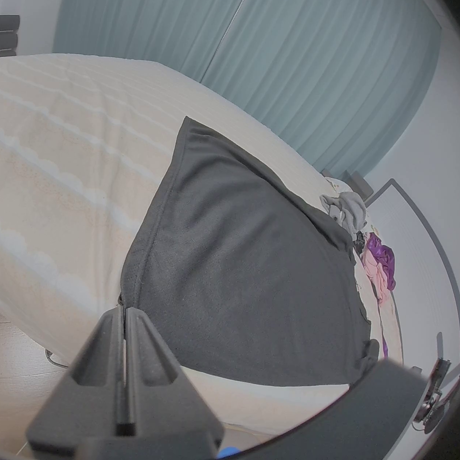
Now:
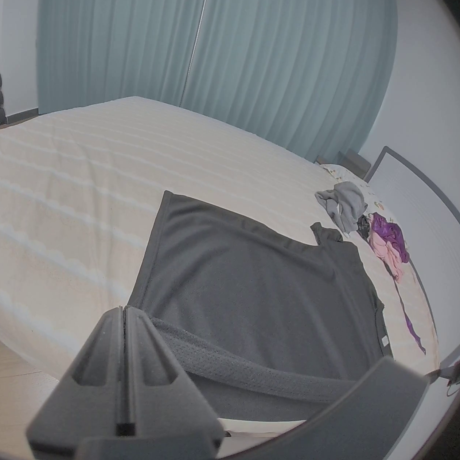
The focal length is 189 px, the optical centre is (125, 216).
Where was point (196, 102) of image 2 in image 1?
[217, 83]
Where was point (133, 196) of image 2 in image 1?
[147, 134]
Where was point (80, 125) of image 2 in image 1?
[97, 67]
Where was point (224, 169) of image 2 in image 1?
[240, 142]
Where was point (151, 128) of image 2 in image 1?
[170, 88]
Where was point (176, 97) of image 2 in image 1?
[197, 73]
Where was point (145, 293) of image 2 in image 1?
[153, 227]
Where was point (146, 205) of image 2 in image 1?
[160, 145]
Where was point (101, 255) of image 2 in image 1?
[104, 176]
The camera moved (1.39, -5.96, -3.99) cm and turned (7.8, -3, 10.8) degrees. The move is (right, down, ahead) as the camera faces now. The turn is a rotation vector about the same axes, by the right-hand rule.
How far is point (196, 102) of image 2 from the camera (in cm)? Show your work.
Same point in image 1: (217, 83)
Lens distortion: too large to triangulate
Estimated depth ≈ 137.0 cm
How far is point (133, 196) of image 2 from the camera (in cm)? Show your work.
Same point in image 1: (147, 134)
Lens distortion: too large to triangulate
Estimated depth ≈ 33.2 cm
